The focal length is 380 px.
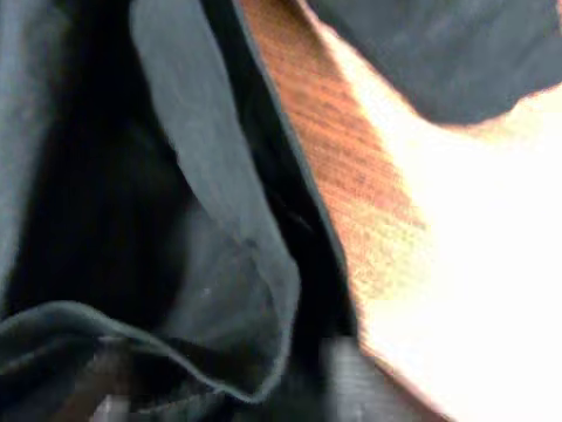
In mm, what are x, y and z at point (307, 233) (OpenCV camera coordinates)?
(9, 8, 137)

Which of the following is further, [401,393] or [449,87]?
[449,87]

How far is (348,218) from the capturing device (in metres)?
0.142

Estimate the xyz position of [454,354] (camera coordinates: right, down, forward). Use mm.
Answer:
(60, 50, 139)

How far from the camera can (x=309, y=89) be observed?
139mm

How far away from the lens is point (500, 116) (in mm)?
126

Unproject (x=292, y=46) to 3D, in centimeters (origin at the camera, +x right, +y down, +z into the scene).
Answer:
(0.4, -6.0, 13.8)

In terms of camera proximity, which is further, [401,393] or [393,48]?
[393,48]

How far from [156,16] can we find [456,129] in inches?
4.50

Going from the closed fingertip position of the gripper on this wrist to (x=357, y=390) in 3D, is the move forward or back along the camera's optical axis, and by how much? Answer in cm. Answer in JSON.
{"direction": "back", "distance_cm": 2.1}

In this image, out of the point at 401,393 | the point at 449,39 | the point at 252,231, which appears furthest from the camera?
the point at 252,231

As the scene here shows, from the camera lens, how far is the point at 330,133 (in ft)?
0.456

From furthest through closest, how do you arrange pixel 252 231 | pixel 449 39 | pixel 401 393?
pixel 252 231, pixel 449 39, pixel 401 393

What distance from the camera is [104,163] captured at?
6.08 inches

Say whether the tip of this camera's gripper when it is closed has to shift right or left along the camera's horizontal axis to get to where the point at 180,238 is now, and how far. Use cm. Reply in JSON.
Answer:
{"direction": "left", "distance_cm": 3.0}

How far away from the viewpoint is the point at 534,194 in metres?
0.127

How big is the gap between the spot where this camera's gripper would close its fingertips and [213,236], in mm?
61

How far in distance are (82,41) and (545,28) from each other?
0.524ft

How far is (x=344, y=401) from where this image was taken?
0.268ft

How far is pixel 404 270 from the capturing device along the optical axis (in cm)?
13.9

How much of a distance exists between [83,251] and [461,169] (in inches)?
5.97

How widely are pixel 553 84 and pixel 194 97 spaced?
0.375 ft

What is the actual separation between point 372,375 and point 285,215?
74 millimetres

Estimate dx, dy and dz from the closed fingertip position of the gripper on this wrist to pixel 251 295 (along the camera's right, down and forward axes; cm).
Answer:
(-0.1, -0.2, 5.1)

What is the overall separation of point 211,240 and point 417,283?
0.077m

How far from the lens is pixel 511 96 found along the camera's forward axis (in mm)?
122

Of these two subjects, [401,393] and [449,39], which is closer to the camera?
[401,393]
